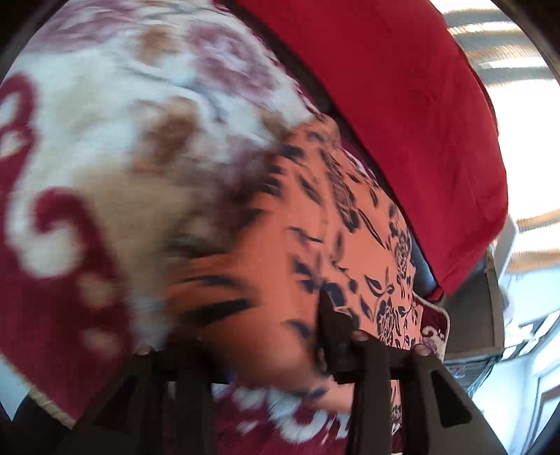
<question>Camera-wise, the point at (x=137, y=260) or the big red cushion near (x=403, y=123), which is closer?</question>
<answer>the point at (x=137, y=260)</answer>
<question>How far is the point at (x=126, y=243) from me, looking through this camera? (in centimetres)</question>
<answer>10.6 centimetres</answer>
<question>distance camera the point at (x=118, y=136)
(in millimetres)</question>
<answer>108 millimetres</answer>
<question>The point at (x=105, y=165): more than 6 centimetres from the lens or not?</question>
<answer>yes</answer>
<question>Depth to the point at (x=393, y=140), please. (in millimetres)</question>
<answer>403 millimetres</answer>
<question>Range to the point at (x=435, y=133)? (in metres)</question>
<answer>0.363 metres</answer>
